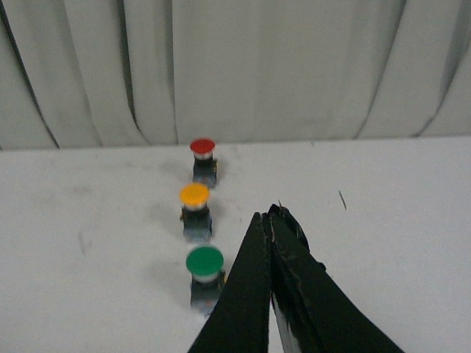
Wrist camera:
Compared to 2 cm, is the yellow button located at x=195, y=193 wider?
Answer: Yep
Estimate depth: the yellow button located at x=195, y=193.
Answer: 45.2 cm
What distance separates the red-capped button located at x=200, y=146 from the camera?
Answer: 54.8 cm
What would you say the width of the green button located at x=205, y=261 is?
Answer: 3.7 cm
